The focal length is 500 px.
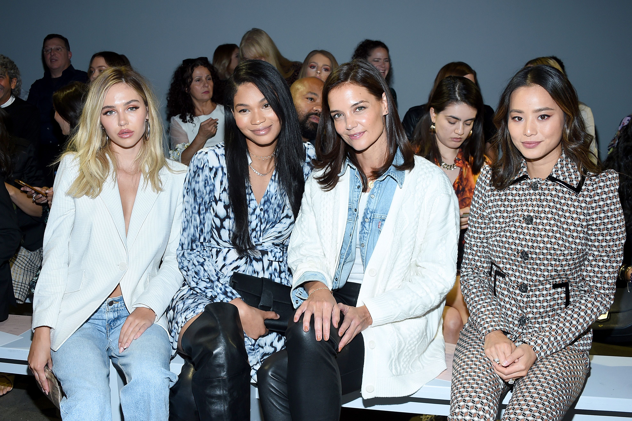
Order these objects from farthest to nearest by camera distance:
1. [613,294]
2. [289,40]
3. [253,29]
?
[289,40] > [253,29] > [613,294]

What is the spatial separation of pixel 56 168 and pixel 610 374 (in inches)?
135

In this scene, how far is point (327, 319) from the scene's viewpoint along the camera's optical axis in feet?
5.11

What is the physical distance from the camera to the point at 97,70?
3814mm

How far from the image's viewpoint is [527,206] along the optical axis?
173 centimetres

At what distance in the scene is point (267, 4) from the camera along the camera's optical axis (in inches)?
196

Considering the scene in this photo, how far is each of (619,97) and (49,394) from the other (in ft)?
16.5

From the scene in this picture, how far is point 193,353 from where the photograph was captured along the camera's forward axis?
1604 mm

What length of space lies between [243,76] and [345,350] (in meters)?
1.14

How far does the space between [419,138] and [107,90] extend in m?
1.62

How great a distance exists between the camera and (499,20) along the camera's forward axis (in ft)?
15.2

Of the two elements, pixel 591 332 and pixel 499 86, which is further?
pixel 499 86

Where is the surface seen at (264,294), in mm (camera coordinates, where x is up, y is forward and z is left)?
(-320, 1901, 196)

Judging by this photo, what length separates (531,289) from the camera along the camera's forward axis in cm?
173

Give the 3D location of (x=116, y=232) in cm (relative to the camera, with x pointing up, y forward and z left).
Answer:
(-8, 192, 77)

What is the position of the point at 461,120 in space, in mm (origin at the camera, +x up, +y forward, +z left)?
(469, 2590, -760)

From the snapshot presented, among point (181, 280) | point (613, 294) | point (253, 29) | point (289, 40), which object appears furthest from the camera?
point (289, 40)

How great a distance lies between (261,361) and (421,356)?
0.59 m

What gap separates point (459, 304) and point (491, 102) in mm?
2985

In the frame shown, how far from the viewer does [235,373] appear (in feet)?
5.07

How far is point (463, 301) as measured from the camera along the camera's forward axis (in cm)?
239

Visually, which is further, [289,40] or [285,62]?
[289,40]

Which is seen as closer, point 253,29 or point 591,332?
point 591,332
